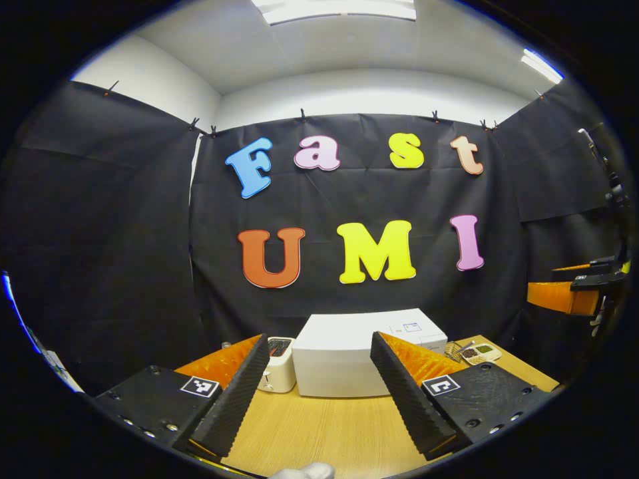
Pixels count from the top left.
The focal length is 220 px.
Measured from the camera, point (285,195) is thirty-eight inches away.
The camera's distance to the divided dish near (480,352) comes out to twenty inches.
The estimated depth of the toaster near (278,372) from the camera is nineteen inches.
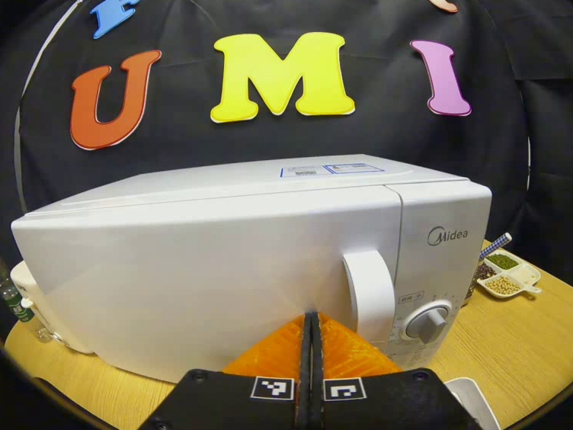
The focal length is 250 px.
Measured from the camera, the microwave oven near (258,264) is five inches away.
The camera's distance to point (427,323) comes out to five inches.
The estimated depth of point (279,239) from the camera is four inches.
